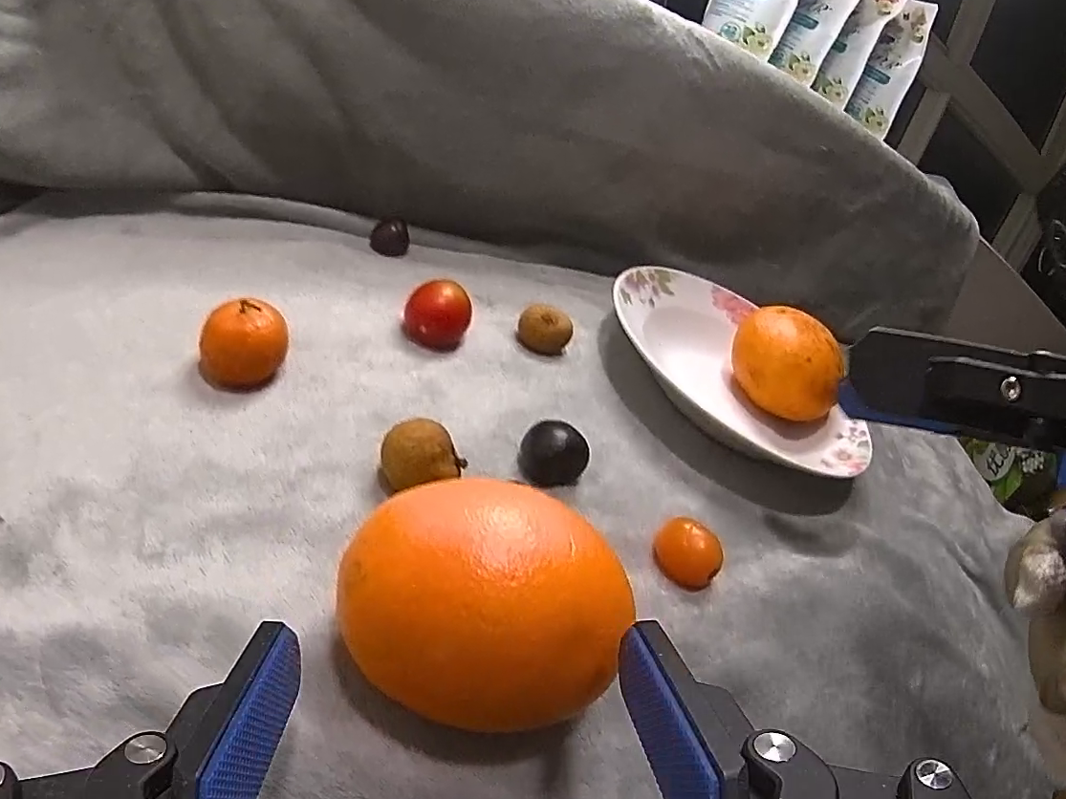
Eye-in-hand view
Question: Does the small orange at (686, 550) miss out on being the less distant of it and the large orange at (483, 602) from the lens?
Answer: yes

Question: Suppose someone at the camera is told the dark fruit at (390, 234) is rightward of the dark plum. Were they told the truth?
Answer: no

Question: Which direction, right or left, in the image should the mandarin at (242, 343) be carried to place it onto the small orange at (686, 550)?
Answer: right

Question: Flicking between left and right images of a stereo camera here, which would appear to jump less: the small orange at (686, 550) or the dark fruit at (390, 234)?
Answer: the dark fruit

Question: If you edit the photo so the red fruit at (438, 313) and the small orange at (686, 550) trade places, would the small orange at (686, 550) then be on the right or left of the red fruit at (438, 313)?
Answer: left

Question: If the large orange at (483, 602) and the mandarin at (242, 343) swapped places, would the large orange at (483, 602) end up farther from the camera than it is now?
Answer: yes

